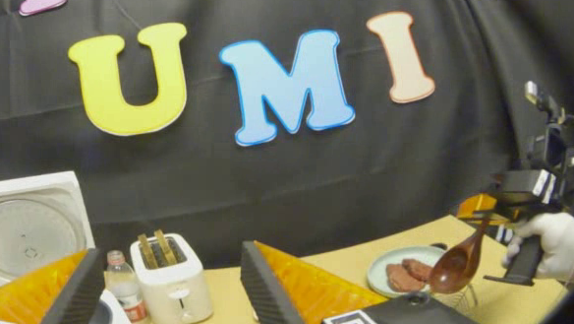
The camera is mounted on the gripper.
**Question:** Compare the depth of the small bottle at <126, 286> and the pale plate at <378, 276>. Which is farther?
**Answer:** the pale plate

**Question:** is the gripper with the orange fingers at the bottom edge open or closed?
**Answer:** It's open, with a wide gap between the two fingers.

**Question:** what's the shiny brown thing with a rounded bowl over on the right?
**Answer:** It's a wooden-looking spoon or ladle.

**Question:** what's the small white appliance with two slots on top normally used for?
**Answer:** toasting bread

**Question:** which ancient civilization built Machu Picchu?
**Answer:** the Inca

